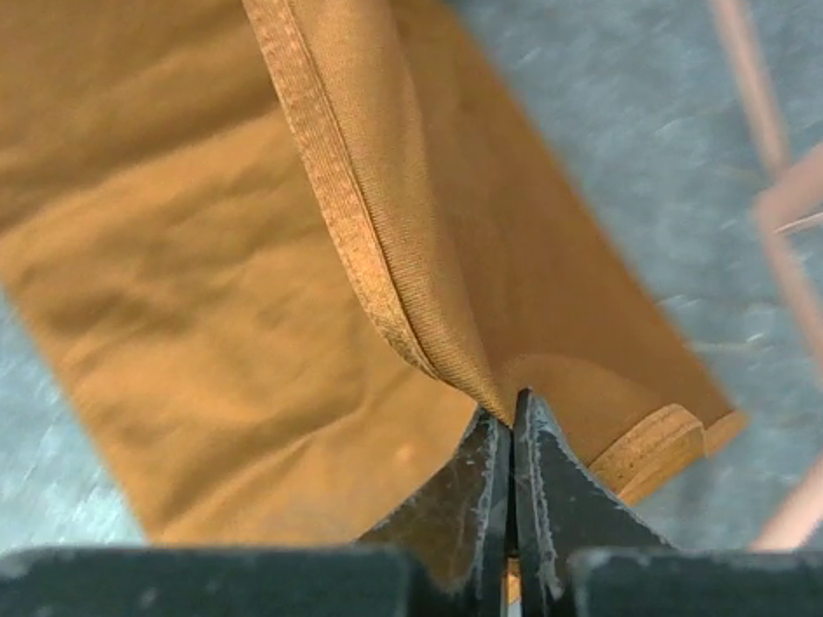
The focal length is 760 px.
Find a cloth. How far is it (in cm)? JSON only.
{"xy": [302, 260], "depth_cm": 33.2}
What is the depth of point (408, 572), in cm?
3.6
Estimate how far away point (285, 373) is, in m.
0.318
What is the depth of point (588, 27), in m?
0.394
